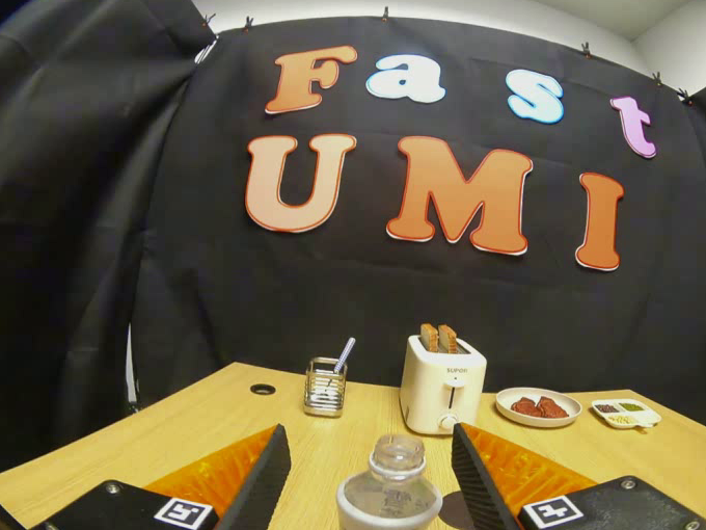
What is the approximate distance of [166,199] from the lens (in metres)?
0.868

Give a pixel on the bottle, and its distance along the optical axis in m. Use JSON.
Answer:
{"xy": [384, 524], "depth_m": 0.118}

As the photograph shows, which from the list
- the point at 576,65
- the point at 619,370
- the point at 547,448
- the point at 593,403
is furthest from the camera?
the point at 576,65

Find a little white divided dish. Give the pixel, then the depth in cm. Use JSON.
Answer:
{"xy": [627, 412], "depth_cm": 43.4}

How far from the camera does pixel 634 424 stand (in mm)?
383

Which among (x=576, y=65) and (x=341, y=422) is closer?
(x=341, y=422)

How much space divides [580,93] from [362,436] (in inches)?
46.68

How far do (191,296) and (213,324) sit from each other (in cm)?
10.7

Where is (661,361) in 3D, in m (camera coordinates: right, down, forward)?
(0.886, 0.296, 0.632)

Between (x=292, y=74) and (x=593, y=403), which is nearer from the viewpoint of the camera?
(x=593, y=403)

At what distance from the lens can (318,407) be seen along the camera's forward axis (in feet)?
1.630

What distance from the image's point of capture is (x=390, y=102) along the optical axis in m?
0.807

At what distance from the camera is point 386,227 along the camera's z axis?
754 millimetres

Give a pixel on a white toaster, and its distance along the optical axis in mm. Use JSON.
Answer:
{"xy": [441, 386], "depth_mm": 440}

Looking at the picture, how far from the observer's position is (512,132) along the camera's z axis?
0.750 meters

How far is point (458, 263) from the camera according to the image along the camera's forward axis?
28.60 inches

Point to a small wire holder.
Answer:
[325,387]

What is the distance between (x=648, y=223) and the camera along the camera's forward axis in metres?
0.674

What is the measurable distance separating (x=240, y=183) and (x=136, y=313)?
50.5cm

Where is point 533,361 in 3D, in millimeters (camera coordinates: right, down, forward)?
(424, 255, 692)

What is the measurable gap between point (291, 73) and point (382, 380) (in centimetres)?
102.5

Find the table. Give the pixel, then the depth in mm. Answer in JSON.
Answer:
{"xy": [344, 453], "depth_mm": 379}
